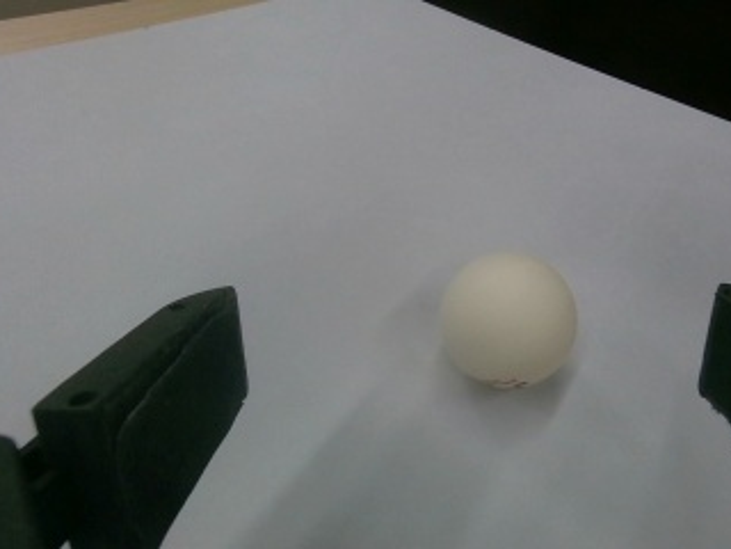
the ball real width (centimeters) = 3.9
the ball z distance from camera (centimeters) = 13.2
